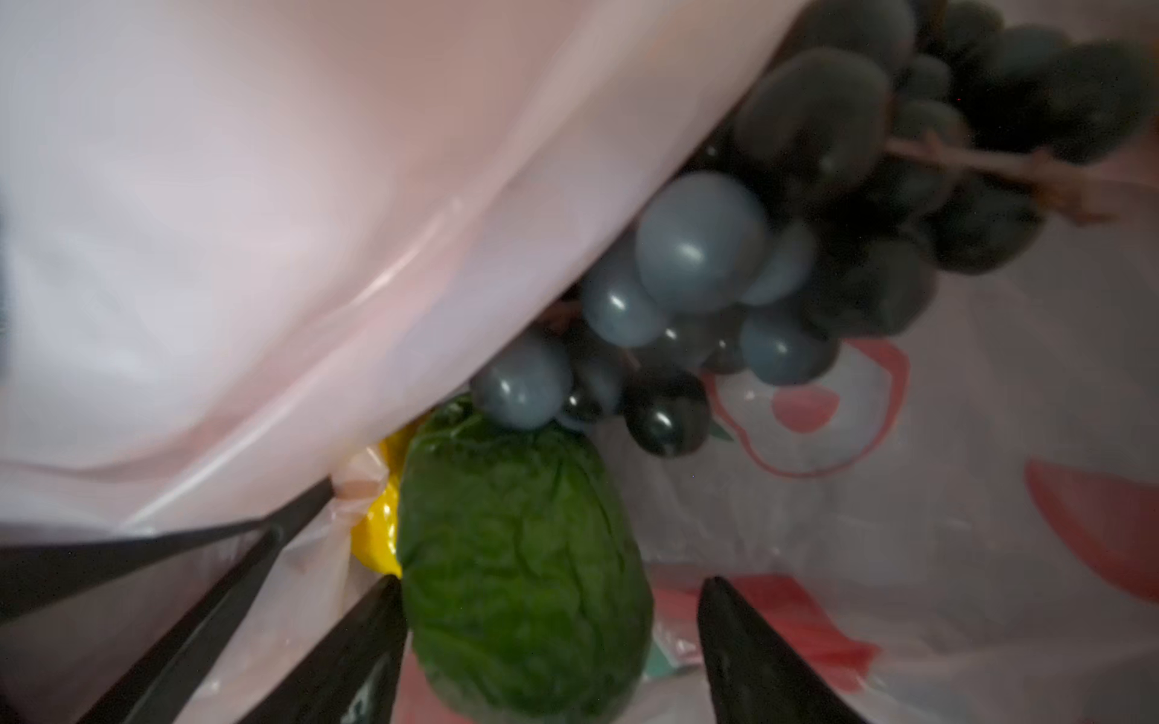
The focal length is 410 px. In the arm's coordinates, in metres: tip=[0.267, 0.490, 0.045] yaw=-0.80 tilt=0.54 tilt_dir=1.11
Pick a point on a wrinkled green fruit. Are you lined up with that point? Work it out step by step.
Wrinkled green fruit: at (525, 584)
Where the gripper would land: (549, 594)
Offset right in the picture ≈ 0.001 m
Offset up in the picture ≈ 0.012 m
Picture right, in the arm's axes = (cos(yaw), sin(yaw)) = (cos(-0.80), sin(-0.80)) = (0.697, -0.717)
Picture up, in the arm's axes = (-sin(yaw), cos(yaw)) = (0.717, 0.697)
Move = offset right · picture right + offset up · picture up = 0.001 · (0.697, -0.717) + 0.012 · (0.717, 0.697) = (0.009, 0.008) m
Target = tip + move = (0.267, 0.490) + (0.009, 0.008) = (0.276, 0.498) m
Length of the move = √(0.009² + 0.008²) = 0.012 m
Lined up (within 0.02 m)? 0.012 < 0.02, so yes
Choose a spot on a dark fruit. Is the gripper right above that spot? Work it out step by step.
Dark fruit: at (666, 398)
Where the gripper would land: (549, 594)
Offset right in the picture ≈ 0.025 m
Offset up in the picture ≈ 0.043 m
Picture right, in the arm's axes = (cos(yaw), sin(yaw)) = (cos(-0.80), sin(-0.80)) = (0.697, -0.717)
Picture up, in the arm's axes = (-sin(yaw), cos(yaw)) = (0.717, 0.697)
Move = offset right · picture right + offset up · picture up = 0.025 · (0.697, -0.717) + 0.043 · (0.717, 0.697) = (0.048, 0.012) m
Target = tip + move = (0.267, 0.490) + (0.048, 0.012) = (0.315, 0.502) m
Length of the move = √(0.048² + 0.012²) = 0.049 m
Lined up (within 0.02 m)? 0.049 ≥ 0.02, so no
